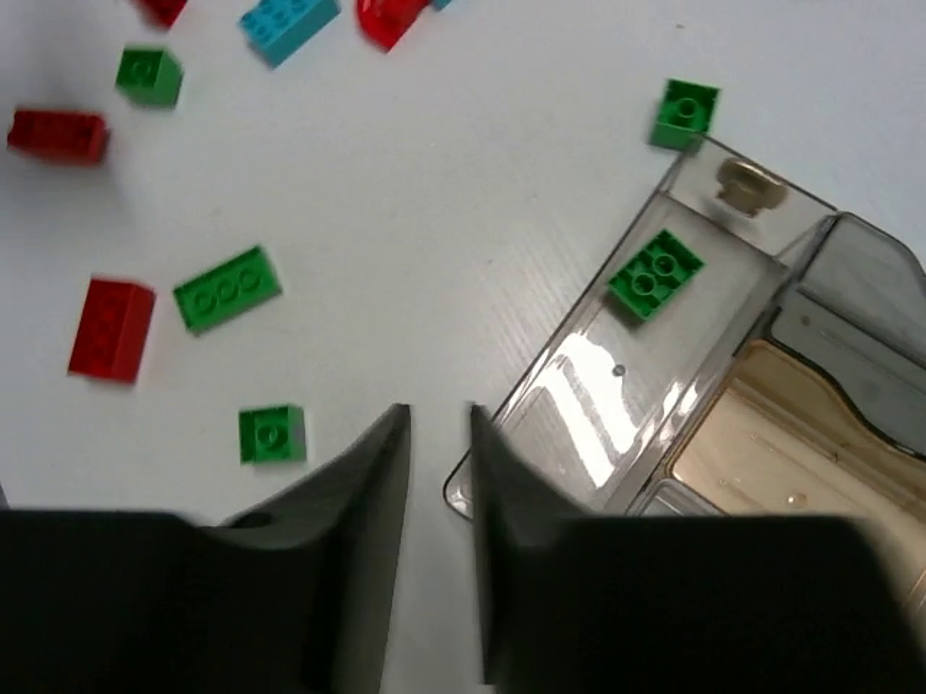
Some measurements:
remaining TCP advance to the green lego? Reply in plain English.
Measured along the approach axis, the fingertips are short of the green lego by 15.6 cm.
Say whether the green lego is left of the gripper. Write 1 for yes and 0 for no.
0
